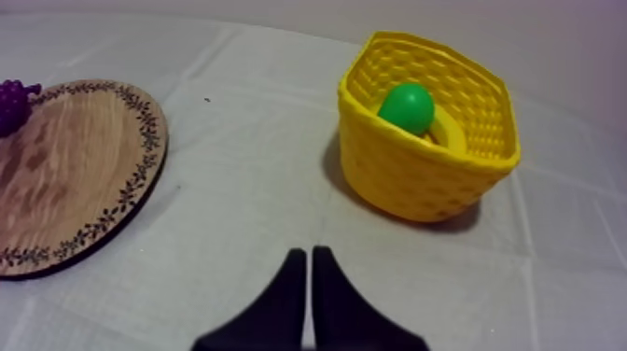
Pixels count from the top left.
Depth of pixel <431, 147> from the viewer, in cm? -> 27.1 cm
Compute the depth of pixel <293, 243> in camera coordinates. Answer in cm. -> 31.4 cm
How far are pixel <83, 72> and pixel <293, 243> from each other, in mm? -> 423 mm
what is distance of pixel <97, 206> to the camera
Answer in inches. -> 11.5 in
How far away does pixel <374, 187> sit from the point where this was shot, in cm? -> 33.3 cm
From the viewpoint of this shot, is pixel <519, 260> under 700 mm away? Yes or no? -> yes
